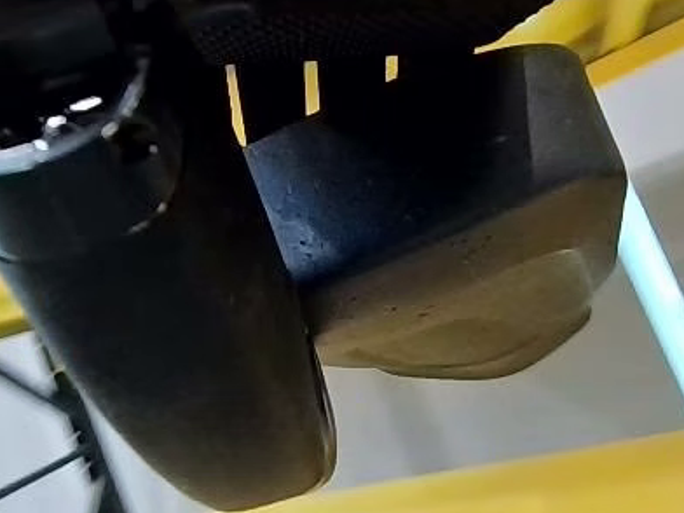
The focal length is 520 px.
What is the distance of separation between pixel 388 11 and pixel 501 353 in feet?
0.24

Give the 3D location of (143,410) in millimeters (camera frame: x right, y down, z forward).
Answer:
(-26, 20, 68)

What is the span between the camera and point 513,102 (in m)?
0.08

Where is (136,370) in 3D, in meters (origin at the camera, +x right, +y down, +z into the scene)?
(-0.025, 0.014, 0.063)

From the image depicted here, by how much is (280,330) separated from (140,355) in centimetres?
1.8

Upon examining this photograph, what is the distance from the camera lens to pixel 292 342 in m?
0.07

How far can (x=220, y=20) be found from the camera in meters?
0.06

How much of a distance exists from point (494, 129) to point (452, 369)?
2.08 inches

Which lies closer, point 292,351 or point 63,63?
point 63,63

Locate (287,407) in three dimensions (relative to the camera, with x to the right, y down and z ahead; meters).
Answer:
(-0.008, 0.022, 0.076)

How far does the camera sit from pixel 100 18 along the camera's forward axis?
50 millimetres

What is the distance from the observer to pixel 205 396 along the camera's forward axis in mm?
68

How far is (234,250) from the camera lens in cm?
6.3

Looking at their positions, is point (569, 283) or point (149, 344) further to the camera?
point (569, 283)

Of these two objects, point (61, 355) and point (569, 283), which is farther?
point (569, 283)

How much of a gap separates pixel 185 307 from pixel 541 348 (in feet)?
0.27

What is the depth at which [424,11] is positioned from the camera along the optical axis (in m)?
0.06

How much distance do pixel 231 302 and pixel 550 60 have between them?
0.212 ft

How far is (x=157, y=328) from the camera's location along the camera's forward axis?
60 millimetres

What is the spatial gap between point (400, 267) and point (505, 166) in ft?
0.07

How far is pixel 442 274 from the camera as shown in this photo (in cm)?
8.2
